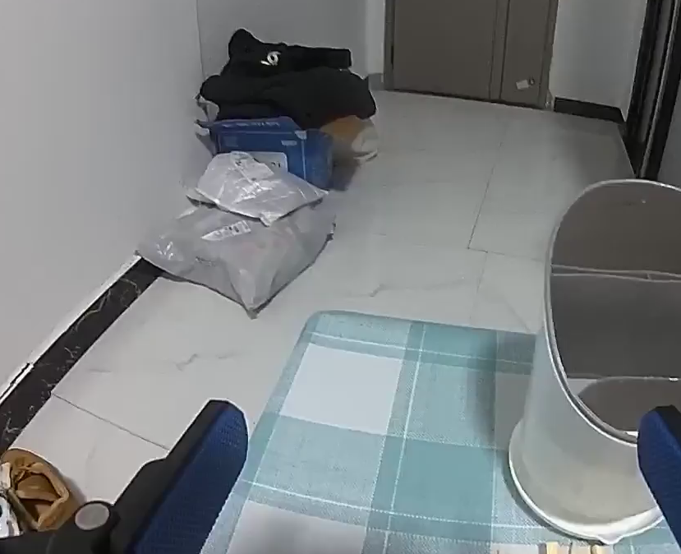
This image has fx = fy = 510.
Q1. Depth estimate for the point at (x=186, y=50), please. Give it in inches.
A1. 46.6 in

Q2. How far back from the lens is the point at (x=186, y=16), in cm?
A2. 114.3 cm

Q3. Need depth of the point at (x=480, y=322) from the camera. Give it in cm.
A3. 105.3 cm

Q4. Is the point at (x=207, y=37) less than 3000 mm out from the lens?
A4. yes

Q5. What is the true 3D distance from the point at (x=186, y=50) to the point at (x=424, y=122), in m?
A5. 1.237 m

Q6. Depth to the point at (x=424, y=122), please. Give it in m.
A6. 2.140 m

